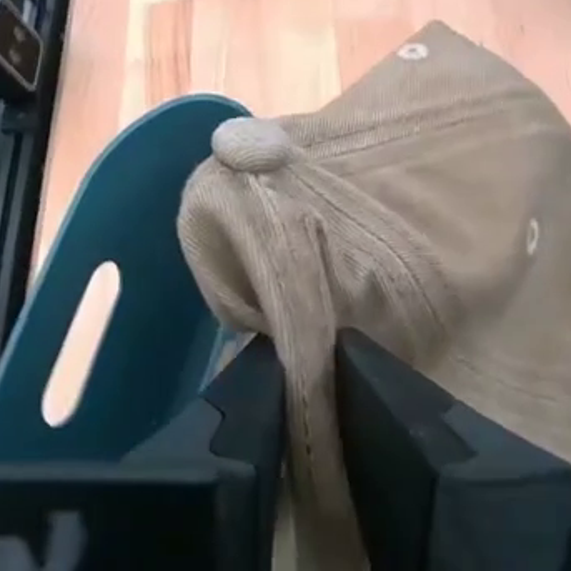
1. Suppose the tan hat gets bumped rightward in the photo. Does that move it toward the centre?
No
2. A list of the two items meant to run from left to right was accidentally written right to left. Which item heads that mistaken list, the tan hat or the top button at pixel 250,142?
The tan hat
